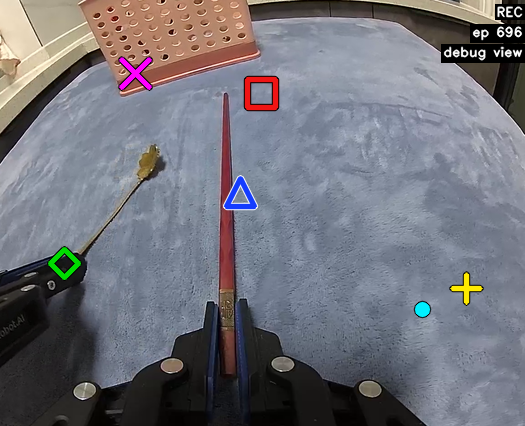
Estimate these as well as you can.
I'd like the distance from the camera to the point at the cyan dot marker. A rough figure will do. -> 111 mm
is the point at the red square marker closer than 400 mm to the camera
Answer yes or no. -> Yes
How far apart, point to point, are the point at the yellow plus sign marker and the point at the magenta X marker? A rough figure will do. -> 377 mm
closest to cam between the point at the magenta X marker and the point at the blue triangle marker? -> The point at the blue triangle marker
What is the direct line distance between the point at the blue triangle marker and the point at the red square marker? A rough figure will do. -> 127 mm
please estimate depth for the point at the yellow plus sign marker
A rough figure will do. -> 113 mm
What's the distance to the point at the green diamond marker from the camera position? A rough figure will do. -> 131 mm
